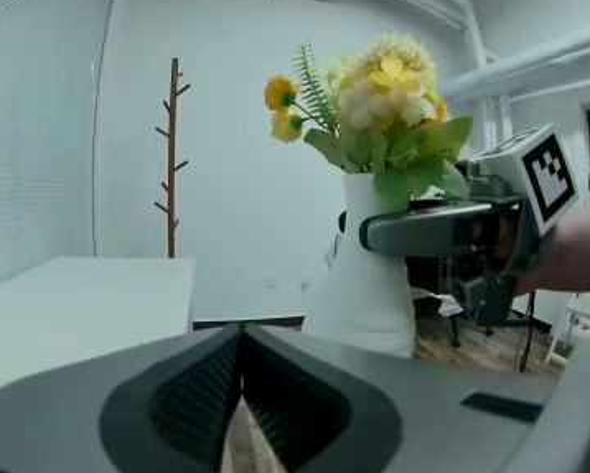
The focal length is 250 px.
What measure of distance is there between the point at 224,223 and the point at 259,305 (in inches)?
26.43

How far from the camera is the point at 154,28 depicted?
3.897 ft

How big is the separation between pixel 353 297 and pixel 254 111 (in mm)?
1661

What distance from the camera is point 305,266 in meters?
1.900

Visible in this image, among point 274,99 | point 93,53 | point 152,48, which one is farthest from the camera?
point 152,48

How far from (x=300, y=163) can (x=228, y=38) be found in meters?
1.068

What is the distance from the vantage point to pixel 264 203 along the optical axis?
169.9cm

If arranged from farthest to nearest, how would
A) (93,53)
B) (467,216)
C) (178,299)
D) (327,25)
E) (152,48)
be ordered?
(327,25)
(152,48)
(93,53)
(178,299)
(467,216)

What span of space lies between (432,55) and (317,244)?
2212 mm

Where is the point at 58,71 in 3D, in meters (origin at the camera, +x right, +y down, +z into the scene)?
(-0.967, -0.682, 0.599)

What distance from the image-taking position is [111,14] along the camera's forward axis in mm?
886

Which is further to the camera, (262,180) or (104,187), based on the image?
(262,180)

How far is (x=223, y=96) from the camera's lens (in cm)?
146.4

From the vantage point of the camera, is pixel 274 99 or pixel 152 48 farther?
pixel 152 48

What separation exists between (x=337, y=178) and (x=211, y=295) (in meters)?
1.252

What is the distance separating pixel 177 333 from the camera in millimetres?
460

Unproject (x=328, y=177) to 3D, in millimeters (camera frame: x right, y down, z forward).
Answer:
(258, -434, 1834)

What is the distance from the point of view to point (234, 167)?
5.184 ft

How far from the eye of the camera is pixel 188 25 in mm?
1272

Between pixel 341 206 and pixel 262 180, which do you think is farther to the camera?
pixel 341 206

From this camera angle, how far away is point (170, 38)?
4.097 feet

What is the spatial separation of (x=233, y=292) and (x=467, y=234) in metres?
1.713

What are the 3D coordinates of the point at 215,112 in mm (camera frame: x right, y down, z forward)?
(-513, -828, 1466)
